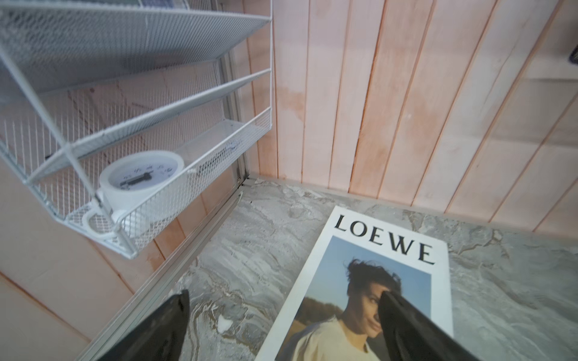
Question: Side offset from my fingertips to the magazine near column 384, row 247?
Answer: Probably 14.7 cm right.

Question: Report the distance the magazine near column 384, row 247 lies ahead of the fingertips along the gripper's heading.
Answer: About 16.2 cm.

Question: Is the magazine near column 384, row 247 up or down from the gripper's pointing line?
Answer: Move the gripper down.

